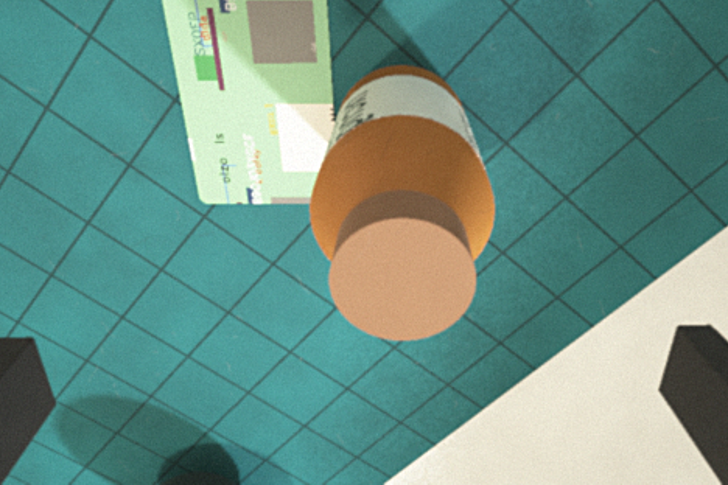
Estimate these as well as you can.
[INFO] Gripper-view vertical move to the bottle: Up
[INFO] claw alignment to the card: 4 centimeters to the left, 2 centimeters up
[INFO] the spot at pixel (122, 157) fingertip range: 16 centimeters
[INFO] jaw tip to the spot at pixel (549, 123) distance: 13 centimeters
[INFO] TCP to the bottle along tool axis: 3 centimeters
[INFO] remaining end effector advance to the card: 12 centimeters
